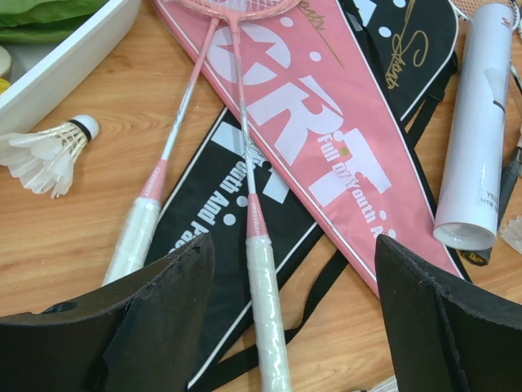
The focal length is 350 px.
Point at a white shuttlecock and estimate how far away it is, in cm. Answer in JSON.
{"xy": [39, 154], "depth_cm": 29.8}
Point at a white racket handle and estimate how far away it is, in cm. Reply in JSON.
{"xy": [142, 218], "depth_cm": 31.0}
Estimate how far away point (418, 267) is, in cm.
10.6
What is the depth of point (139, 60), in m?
0.407
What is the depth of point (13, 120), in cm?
29.9
